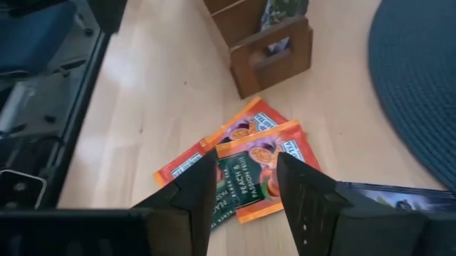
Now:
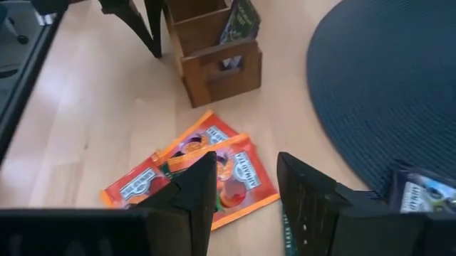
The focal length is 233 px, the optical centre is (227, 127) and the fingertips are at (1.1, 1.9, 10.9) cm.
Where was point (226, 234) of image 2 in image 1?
[276, 222]
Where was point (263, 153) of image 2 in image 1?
[314, 141]
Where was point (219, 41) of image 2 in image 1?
[260, 25]
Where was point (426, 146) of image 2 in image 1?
out of view
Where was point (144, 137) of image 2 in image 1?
[192, 123]
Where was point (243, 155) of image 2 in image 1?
[292, 143]
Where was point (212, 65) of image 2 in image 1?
[259, 52]
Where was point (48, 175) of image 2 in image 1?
[111, 157]
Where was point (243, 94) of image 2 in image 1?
[292, 78]
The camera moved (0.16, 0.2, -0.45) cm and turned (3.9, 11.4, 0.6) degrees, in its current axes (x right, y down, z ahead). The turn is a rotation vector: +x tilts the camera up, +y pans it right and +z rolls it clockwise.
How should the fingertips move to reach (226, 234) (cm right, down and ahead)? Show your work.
In image 1: (276, 222)
Lens distortion: small
With the camera's turn undone = (276, 222) rotated by (-3.9, -11.4, -0.6) degrees = (231, 238)
Parallax in x = 231 - 226 = 5 px, too small to triangulate
Depth by eye ~ 18.2 cm
Right of the camera = (x - centre x) * depth / focal length = (226 - 227) * 18.2 / 233 = -0.1 cm
Down from the camera = (y - centre y) * depth / focal length = (234 - 127) * 18.2 / 233 = 8.4 cm
Offset = (right, down, depth) - fingertips = (-0.1, 8.4, 18.2) - (1.1, 1.9, 10.9) = (-1.2, 6.5, 7.3) cm
Would the fingertips close on that exact spot? no
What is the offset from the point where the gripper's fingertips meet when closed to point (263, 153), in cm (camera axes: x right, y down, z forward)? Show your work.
In image 1: (314, 141)
Lens distortion: small
With the camera's turn undone = (314, 141) rotated by (-3.9, -11.4, -0.6) degrees = (265, 155)
Parallax in x = 265 - 263 = 2 px, too small to triangulate
Depth by eye ~ 21.5 cm
Right of the camera = (x - centre x) * depth / focal length = (263 - 227) * 21.5 / 233 = 3.3 cm
Down from the camera = (y - centre y) * depth / focal length = (153 - 127) * 21.5 / 233 = 2.4 cm
Offset = (right, down, depth) - fingertips = (3.3, 2.4, 21.5) - (1.1, 1.9, 10.9) = (2.2, 0.5, 10.6) cm
Would the fingertips close on that exact spot? no
